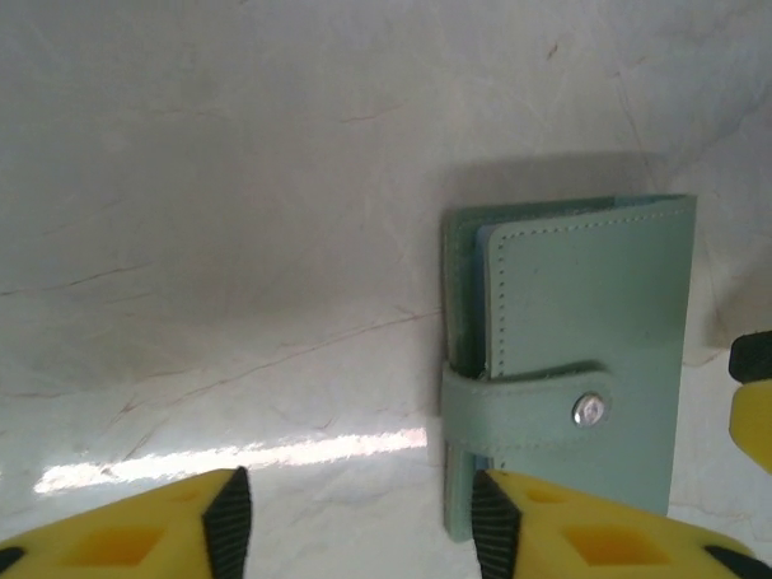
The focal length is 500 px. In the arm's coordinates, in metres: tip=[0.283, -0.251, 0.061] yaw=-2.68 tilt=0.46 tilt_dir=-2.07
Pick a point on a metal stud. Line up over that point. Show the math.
Metal stud: pixel (588, 407)
Spot straight below the gripper: (298, 411)
Gap right in the image ≈ 0.073 m
Gap up in the image ≈ -0.001 m
Image right, in the arm's axes = (cos(yaw), sin(yaw)) = (cos(-2.68), sin(-2.68)) = (-0.895, -0.445)
Image up, in the arm's axes = (-sin(yaw), cos(yaw)) = (0.445, -0.895)
Move = gap right × image right + gap up × image up = 0.073 × (-0.895, -0.445) + (-0.001) × (0.445, -0.895) = (-0.066, -0.032) m
Goal = tip + move = (0.283, -0.251) + (-0.066, -0.032) = (0.217, -0.283) m
Distance to move = √((-0.066)² + (-0.032)²) = 0.073 m
Already lined up (within 0.02 m)? 0.073 ≥ 0.02, so no
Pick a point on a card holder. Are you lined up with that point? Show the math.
Card holder: pixel (581, 369)
Spot straight below the gripper: (298, 411)
Gap right in the image ≈ 0.075 m
Gap up in the image ≈ 0.009 m
Image right, in the arm's axes = (cos(yaw), sin(yaw)) = (cos(-2.68), sin(-2.68)) = (-0.895, -0.445)
Image up, in the arm's axes = (-sin(yaw), cos(yaw)) = (0.445, -0.895)
Move = gap right × image right + gap up × image up = 0.075 × (-0.895, -0.445) + 0.009 × (0.445, -0.895) = (-0.063, -0.041) m
Goal = tip + move = (0.283, -0.251) + (-0.063, -0.041) = (0.220, -0.292) m
Distance to move = √((-0.063)² + (-0.041)²) = 0.075 m
Lined up (within 0.02 m)? 0.075 ≥ 0.02, so no
